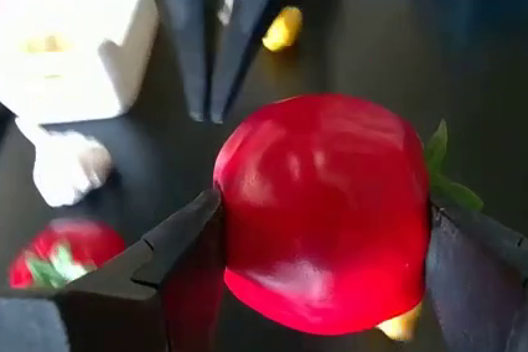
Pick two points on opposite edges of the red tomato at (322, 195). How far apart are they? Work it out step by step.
True size: about 6.1 cm
Edges: (312, 96), (336, 334)
Size in the image = sqrt((336 - 312)^2 + (334 - 96)^2) = 239 px
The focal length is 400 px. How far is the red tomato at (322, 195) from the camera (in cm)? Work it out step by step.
Depth = focal length * true size / size in the image = 400 * 6.1 / 239 = 10.2 cm
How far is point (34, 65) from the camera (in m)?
0.342
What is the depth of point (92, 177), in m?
0.324
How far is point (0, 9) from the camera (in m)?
0.401
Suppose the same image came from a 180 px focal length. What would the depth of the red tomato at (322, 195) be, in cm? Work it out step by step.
Depth = focal length * true size / size in the image = 180 * 6.1 / 239 = 4.6 cm
